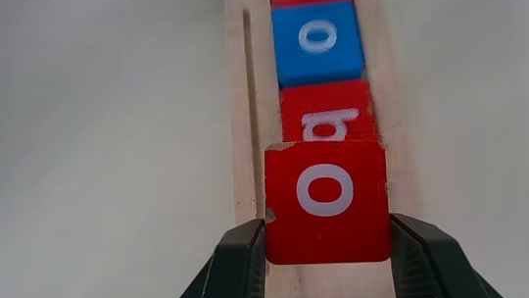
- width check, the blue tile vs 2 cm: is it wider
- Yes
